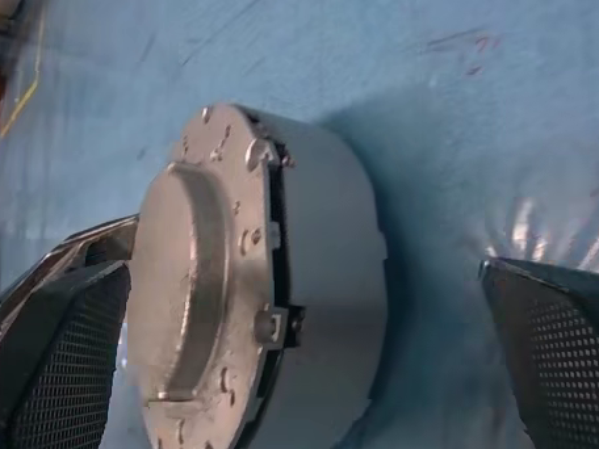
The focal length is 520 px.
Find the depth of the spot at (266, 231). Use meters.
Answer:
0.100 meters
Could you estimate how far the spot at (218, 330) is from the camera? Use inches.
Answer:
4.2 inches
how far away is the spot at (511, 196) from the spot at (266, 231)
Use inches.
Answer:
1.9 inches
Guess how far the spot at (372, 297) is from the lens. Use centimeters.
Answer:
10.8 centimeters
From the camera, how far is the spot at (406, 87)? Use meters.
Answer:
0.130 meters
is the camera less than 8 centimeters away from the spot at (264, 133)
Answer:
no
